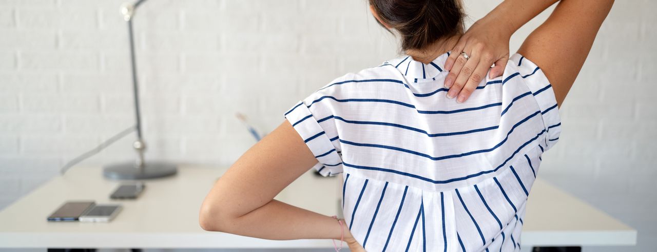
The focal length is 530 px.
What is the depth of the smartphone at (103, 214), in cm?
131.1
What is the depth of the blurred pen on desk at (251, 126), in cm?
172.5
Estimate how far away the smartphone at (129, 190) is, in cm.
151.1
